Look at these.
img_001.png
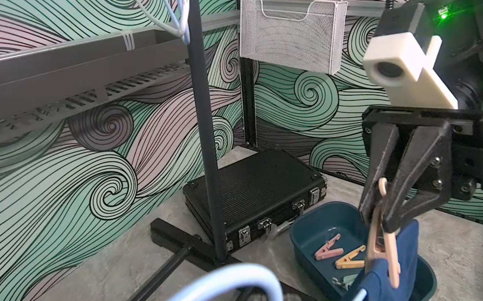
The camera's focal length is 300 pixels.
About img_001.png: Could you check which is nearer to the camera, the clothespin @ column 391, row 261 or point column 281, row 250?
The clothespin @ column 391, row 261
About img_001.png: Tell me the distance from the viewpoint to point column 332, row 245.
0.619 meters
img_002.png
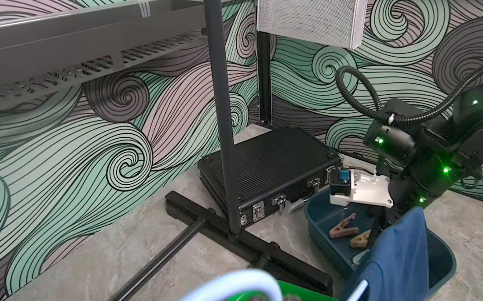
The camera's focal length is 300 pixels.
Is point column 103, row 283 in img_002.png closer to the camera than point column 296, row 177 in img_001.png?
Yes
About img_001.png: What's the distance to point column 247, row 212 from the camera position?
0.652 meters
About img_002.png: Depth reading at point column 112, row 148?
0.662 meters
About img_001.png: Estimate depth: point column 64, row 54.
0.508 meters
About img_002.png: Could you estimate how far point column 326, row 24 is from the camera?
0.687 meters
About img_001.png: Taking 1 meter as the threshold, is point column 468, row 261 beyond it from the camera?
No
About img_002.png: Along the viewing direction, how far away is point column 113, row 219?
0.708 meters
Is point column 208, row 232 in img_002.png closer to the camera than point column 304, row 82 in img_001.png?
Yes
